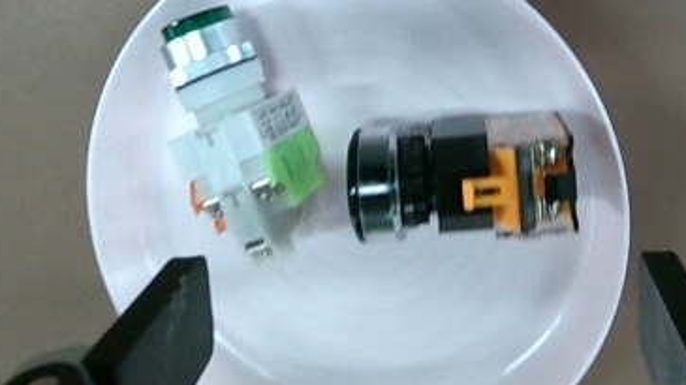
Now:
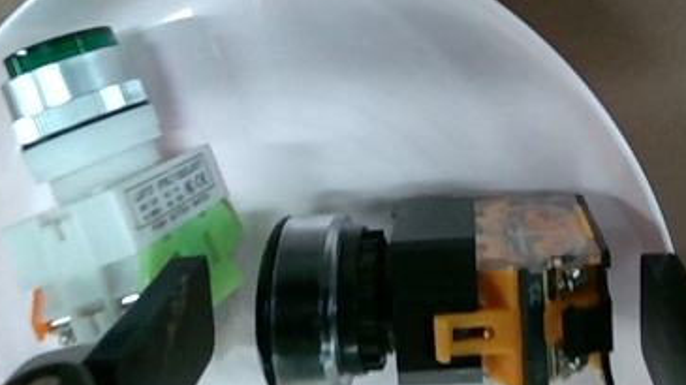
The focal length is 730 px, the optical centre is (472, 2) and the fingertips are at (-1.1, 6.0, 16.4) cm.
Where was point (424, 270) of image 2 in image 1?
[454, 152]
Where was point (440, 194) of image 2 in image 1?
[460, 115]
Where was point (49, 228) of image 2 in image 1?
[203, 138]
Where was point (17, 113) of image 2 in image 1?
[173, 65]
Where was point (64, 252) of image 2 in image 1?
[214, 154]
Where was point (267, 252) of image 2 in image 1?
[351, 148]
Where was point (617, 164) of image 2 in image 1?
[582, 92]
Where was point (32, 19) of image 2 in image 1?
[176, 2]
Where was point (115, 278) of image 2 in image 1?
[248, 170]
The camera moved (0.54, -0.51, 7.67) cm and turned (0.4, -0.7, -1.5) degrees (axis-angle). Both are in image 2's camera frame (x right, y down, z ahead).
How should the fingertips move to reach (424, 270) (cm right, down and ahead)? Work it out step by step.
Same point in image 1: (454, 152)
Lens distortion: small
Corrected for the turn = (454, 152) rotated by (-0.4, 0.7, 1.5) degrees = (459, 157)
Shift in y = 157 − 270 = -113 px
Pixels from centre = 157 − 2 = 155 px
Depth = (focal length × move down − pixels from centre × move ahead) / shift = (730 × (-0.51) − 155 × 7.67) / (-113) = (-372.3 − 1188.85) / (-113) = -1561.15 / (-113) = 13.8 cm
Right of the camera = (x − centre x) × depth / focal length = (424 − 472) × 13.8 / 730 = -0.9 cm
Down from the camera = (y − centre y) × depth / focal length = (270 − 2) × 13.8 / 730 = 5.1 cm
Offset = (right, down, depth) − fingertips = (-0.9, 5.1, 13.8) − (-1.1, 6.0, 16.4) = (0.2, -0.9, -2.6) cm
Would the fingertips close on that exact spot? maybe
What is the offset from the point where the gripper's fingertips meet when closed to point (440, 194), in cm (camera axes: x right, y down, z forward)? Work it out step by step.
Same point in image 1: (460, 115)
Lens distortion: small
Corrected for the turn = (460, 115) rotated by (-0.4, 0.7, 1.5) degrees = (466, 120)
Shift in y = 120 − 194 = -74 px
Pixels from centre = 120 − 2 = 118 px
Depth = (focal length × move down − pixels from centre × move ahead) / shift = (730 × (-0.51) − 118 × 7.67) / (-74) = (-372.3 − 905.06) / (-74) = -1277.36 / (-74) = 17.3 cm
Right of the camera = (x − centre x) × depth / focal length = (440 − 472) × 17.3 / 730 = -0.8 cm
Down from the camera = (y − centre y) × depth / focal length = (194 − 2) × 17.3 / 730 = 4.6 cm
Offset = (right, down, depth) − fingertips = (-0.8, 4.6, 17.3) − (-1.1, 6.0, 16.4) = (0.3, -1.4, 0.9) cm
Would the fingertips close on that exact spot? maybe
